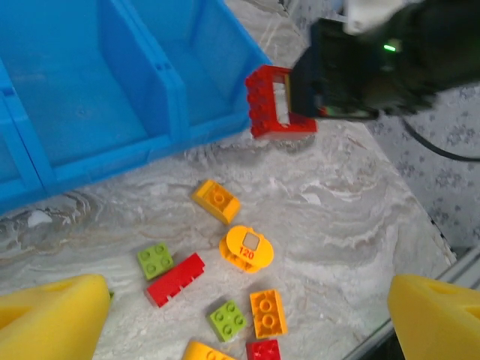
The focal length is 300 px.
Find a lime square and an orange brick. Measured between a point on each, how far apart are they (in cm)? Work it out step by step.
Lime square: pixel (155, 260), depth ≈ 31.9 cm
Orange brick: pixel (216, 201), depth ≈ 38.9 cm
Offset across the image ≈ 8.4 cm
Depth offset = 38.9 - 31.9 = 7.0 cm
Distance = √(offset across the image² + depth offset²) = √(8.4² + 7.0²) = 10.9 cm
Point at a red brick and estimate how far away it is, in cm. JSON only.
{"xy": [175, 279], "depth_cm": 30.6}
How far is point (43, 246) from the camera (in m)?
0.303
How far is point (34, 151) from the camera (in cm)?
26.1
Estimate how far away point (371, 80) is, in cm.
19.5
